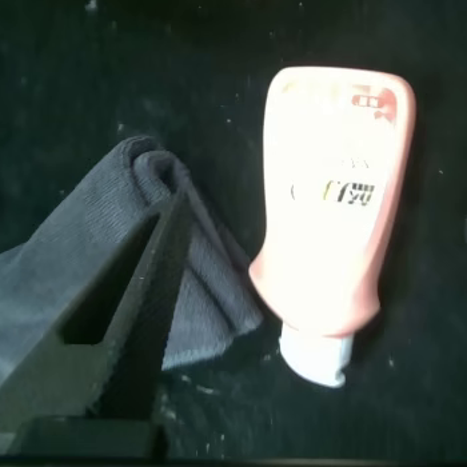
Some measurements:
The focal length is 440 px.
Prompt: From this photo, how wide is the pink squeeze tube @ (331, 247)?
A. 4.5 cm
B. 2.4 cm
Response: A. 4.5 cm

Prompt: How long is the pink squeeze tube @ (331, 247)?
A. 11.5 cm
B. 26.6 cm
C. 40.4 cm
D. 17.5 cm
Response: A. 11.5 cm

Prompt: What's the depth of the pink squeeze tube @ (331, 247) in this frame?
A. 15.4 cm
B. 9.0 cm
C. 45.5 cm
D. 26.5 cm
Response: A. 15.4 cm

